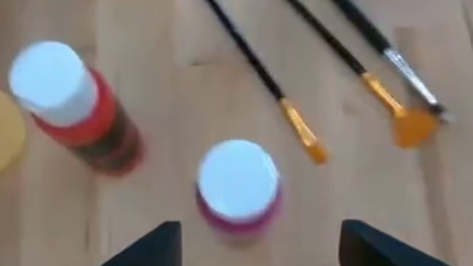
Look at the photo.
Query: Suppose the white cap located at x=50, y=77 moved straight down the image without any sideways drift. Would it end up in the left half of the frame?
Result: yes
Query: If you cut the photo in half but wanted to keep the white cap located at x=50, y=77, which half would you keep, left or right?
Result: left
